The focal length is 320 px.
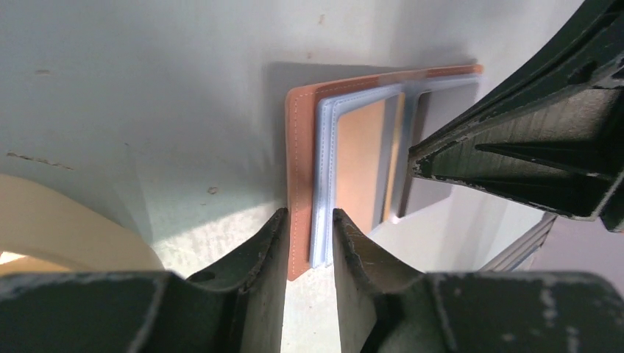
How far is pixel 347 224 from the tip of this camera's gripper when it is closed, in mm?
33

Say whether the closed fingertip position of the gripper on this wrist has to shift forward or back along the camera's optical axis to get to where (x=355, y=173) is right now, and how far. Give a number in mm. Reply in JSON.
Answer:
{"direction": "forward", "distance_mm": 25}

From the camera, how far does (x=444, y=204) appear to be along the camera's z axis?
0.915 ft

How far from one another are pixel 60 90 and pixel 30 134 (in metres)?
0.016

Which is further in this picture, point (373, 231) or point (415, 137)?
point (373, 231)

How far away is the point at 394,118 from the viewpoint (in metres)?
0.177

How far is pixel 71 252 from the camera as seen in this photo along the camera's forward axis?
74mm

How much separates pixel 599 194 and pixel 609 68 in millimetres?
55

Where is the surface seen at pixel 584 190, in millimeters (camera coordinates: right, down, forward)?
(117, 5, 135)

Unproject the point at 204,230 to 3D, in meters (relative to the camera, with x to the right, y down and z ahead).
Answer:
(-0.049, 0.024, 0.142)

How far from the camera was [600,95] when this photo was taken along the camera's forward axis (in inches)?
4.52

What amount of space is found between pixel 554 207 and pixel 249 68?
0.145m

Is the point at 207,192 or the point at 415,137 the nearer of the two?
the point at 207,192

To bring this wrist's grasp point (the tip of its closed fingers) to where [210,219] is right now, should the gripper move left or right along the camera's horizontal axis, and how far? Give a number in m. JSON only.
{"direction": "left", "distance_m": 0.045}

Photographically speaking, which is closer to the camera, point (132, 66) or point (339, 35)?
point (132, 66)

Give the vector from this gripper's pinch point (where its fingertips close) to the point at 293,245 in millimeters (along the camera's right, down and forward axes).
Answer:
(-10, 20, 25)

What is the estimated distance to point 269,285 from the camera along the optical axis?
0.080m

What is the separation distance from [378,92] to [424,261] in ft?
0.678

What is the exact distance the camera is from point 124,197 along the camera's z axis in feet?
0.380

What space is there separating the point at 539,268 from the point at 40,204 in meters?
0.771

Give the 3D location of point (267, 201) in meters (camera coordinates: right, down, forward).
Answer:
(-0.023, 0.012, 0.157)

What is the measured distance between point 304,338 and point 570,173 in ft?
0.642

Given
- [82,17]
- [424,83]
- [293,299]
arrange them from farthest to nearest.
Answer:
1. [293,299]
2. [424,83]
3. [82,17]

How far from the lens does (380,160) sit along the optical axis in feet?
0.602

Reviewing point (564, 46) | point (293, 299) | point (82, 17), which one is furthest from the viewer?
point (293, 299)

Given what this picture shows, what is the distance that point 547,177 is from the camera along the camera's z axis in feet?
0.469

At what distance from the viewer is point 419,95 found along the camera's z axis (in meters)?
0.178
